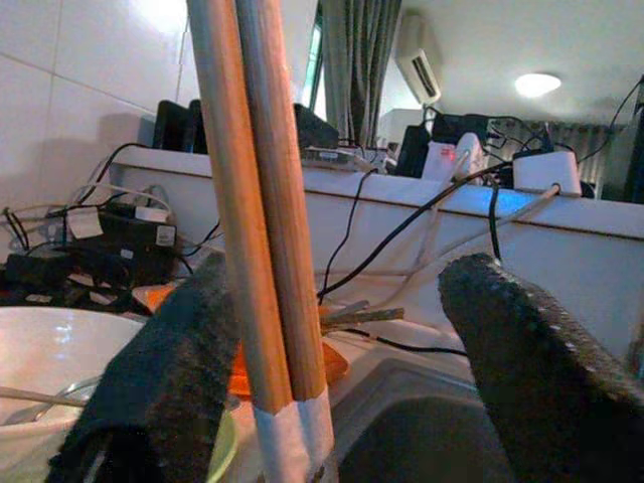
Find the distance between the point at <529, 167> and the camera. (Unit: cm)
46.3 centimetres
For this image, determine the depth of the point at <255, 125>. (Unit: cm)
8.1 centimetres
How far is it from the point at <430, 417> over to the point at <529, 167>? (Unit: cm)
30.1 centimetres
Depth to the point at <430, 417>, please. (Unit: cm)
42.0 centimetres
